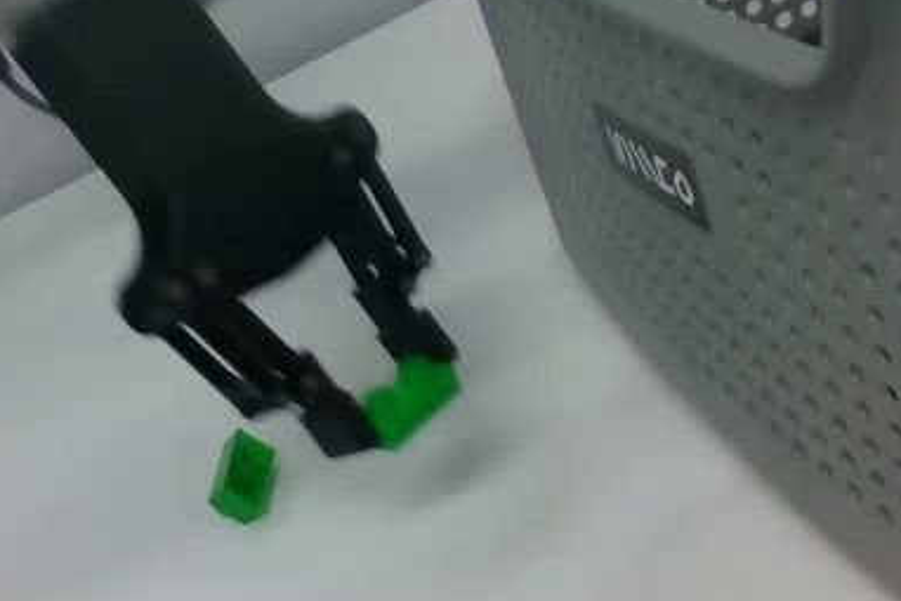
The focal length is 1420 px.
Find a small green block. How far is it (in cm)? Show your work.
Location: (246, 472)
Opposite edges: (217, 470), (272, 486)
Apparent span = √((272 − 217)² + (486 − 470)²) = 57 px
Real span ≈ 2.0 cm
Distance = focal length × real span / apparent span = 1420 × 2.0 / 57 = 49.8 cm
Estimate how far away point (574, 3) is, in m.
0.359
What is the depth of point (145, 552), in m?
0.494
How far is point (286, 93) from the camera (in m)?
0.784
